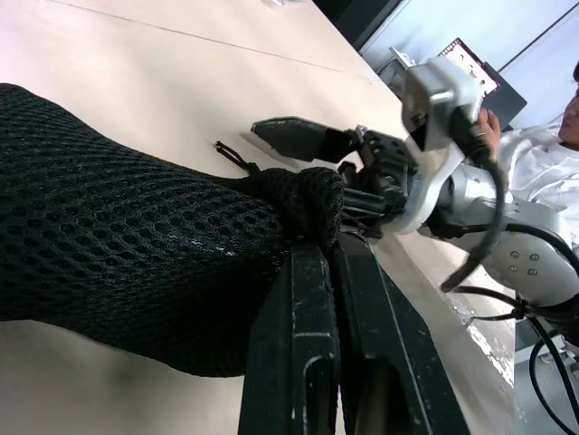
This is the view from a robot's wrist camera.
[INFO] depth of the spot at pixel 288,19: 535 millimeters
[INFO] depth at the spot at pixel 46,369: 103 millimeters
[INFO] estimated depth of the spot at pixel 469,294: 357 millimeters
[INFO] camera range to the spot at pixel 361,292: 68 millimeters
